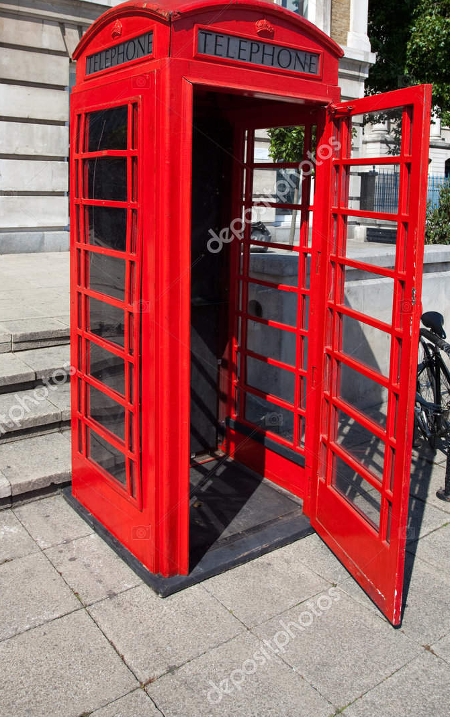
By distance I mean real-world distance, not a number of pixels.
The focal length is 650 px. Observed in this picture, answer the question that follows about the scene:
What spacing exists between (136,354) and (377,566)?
1.60m

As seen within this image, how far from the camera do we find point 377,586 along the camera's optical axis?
3.40m

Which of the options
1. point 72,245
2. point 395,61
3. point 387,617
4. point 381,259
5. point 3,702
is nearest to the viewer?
point 3,702

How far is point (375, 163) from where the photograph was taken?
10.9ft

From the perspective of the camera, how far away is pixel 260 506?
4.31 meters

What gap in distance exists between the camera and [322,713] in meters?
2.74

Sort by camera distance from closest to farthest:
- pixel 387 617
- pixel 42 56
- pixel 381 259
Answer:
pixel 387 617 → pixel 381 259 → pixel 42 56

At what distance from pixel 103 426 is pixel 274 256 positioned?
1.90 m

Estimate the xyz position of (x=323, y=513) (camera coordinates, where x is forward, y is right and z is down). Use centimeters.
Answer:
(401, 58, 91)

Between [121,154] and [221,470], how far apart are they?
2480mm

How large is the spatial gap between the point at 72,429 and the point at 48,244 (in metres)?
7.86

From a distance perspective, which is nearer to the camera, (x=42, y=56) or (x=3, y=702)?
(x=3, y=702)

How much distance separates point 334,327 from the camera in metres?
3.82

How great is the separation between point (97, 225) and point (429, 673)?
2.71m

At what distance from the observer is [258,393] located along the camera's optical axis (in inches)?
186

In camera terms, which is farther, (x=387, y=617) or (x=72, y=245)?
(x=72, y=245)

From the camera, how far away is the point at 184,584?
348cm

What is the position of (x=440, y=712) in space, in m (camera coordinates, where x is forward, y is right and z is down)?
(2.77, 0.86, 1.39)

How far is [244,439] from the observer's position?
4878mm

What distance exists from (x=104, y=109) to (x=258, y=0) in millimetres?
980

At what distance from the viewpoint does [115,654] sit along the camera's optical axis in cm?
301

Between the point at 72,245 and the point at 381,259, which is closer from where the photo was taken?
the point at 72,245

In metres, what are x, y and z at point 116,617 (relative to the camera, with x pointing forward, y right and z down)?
(3.25, -0.52, 1.22)
